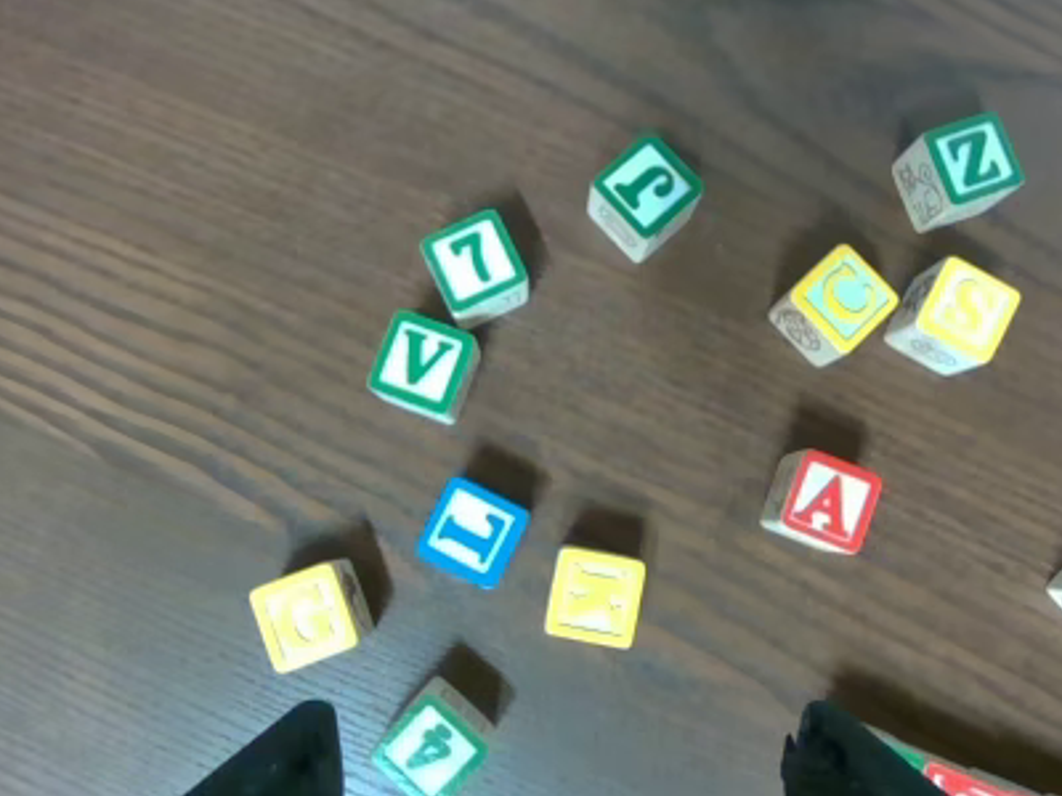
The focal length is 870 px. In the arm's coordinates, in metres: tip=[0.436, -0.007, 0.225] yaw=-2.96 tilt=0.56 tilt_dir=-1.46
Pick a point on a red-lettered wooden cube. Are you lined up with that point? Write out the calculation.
Red-lettered wooden cube: at (821, 502)
Spot straight below the gripper: (528, 601)
Offset right in the image ≈ 0.100 m
Offset up in the image ≈ 0.036 m
Image right, in the arm's axes = (cos(yaw), sin(yaw)) = (cos(-2.96), sin(-2.96)) = (-0.984, -0.181)
Image up, in the arm's axes = (-sin(yaw), cos(yaw)) = (0.181, -0.984)
Move = offset right · image right + offset up · image up = 0.100 · (-0.984, -0.181) + 0.036 · (0.181, -0.984) = (-0.092, -0.054) m
New position = tip + move = (0.436, -0.007) + (-0.092, -0.054) = (0.344, -0.061) m
Distance to move = √((-0.092)² + (-0.054)²) = 0.107 m
Lined up (within 0.02 m)? 0.107 ≥ 0.02, so no
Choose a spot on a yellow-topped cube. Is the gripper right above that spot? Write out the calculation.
Yellow-topped cube: at (837, 303)
Spot straight below the gripper: (528, 601)
Offset right in the image ≈ 0.107 m
Offset up in the image ≈ 0.106 m
Image right, in the arm's axes = (cos(yaw), sin(yaw)) = (cos(-2.96), sin(-2.96)) = (-0.984, -0.181)
Image up, in the arm's axes = (-sin(yaw), cos(yaw)) = (0.181, -0.984)
Move = offset right · image right + offset up · image up = 0.107 · (-0.984, -0.181) + 0.106 · (0.181, -0.984) = (-0.086, -0.124) m
New position = tip + move = (0.436, -0.007) + (-0.086, -0.124) = (0.350, -0.131) m
Distance to move = √((-0.086)² + (-0.124)²) = 0.151 m
Lined up (within 0.02 m)? 0.151 ≥ 0.02, so no
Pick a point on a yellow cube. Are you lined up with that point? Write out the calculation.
Yellow cube: at (596, 579)
Spot straight below the gripper: (528, 601)
Offset right in the image ≈ 0.022 m
Offset up in the image ≈ 0.009 m
Image right, in the arm's axes = (cos(yaw), sin(yaw)) = (cos(-2.96), sin(-2.96)) = (-0.984, -0.181)
Image up, in the arm's axes = (-sin(yaw), cos(yaw)) = (0.181, -0.984)
Move = offset right · image right + offset up · image up = 0.022 · (-0.984, -0.181) + 0.009 · (0.181, -0.984) = (-0.020, -0.013) m
New position = tip + move = (0.436, -0.007) + (-0.020, -0.013) = (0.416, -0.020) m
Distance to move = √((-0.020)² + (-0.013)²) = 0.024 m
Lined up (within 0.02 m)? 0.024 ≥ 0.02, so no
